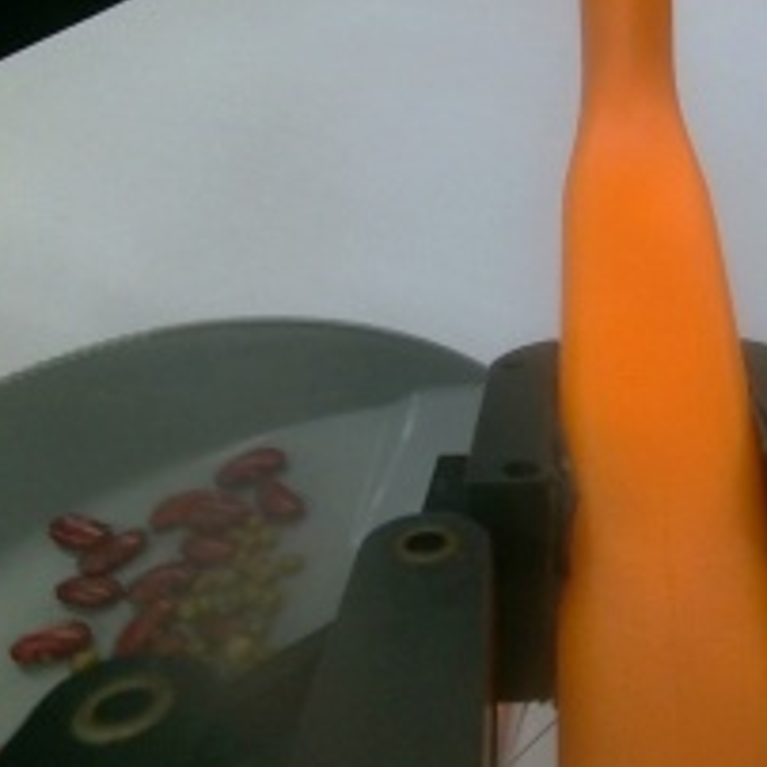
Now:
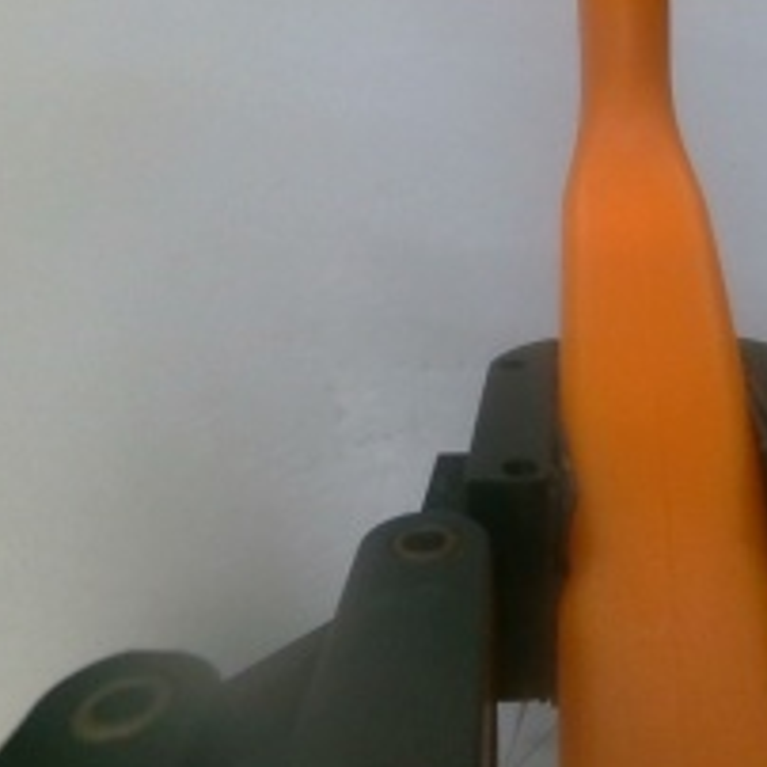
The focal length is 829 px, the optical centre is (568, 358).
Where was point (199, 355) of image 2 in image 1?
out of view
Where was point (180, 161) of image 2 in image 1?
out of view
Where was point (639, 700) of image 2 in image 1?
moved
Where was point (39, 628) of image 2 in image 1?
out of view
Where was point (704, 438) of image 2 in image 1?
moved
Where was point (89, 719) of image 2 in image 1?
on the gripper
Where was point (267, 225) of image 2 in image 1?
out of view
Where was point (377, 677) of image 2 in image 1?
on the gripper
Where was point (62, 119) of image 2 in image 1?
out of view
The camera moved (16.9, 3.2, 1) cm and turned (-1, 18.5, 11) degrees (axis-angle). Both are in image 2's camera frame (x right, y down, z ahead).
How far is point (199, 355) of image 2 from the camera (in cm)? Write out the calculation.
In image 1: out of view, so can't triangulate
Depth: about 19.0 cm
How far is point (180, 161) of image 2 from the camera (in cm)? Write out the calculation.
In image 1: out of view, so can't triangulate
Depth: about 23.9 cm
